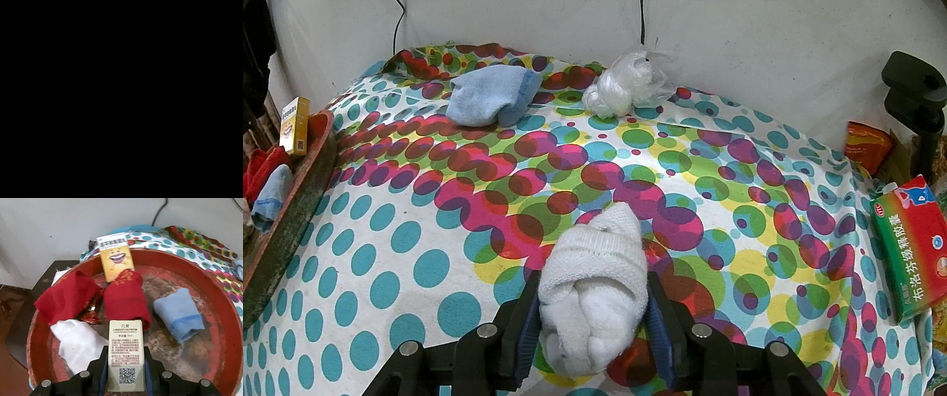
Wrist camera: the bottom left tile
Prompt: Which of these two is further from the camera: the spot at (195, 218), the pale carton @ (125, 357)?
Response: The spot at (195, 218).

Prompt: More than 50 cm between the camera and the spot at (186, 267)?
Response: No.

Prompt: Estimate the true distance between the pale carton @ (125, 357) and the spot at (209, 239).
Response: 40.9 cm.

Prompt: What depth would a depth sensor at the camera report for the spot at (157, 295)?
Response: 21.6 cm.

Prompt: If I drew a straight line from the spot at (47, 364) to the spot at (186, 267), how long would it be?
Response: 28.7 cm.

Prompt: between the spot at (209, 239) and the spot at (17, 303) which is further from camera
Response: The spot at (17, 303).

